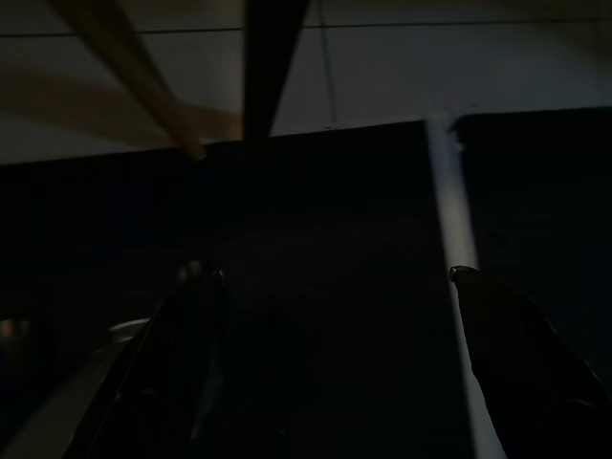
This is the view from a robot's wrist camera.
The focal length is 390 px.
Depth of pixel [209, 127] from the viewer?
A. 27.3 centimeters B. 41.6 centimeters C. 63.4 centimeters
C
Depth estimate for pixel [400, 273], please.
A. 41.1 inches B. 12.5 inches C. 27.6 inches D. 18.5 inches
C
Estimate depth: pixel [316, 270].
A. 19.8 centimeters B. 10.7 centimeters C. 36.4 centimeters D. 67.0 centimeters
D
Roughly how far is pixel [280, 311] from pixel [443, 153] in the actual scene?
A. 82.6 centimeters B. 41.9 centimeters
B
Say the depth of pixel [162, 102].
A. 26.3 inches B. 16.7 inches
B
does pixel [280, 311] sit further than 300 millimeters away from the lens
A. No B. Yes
B
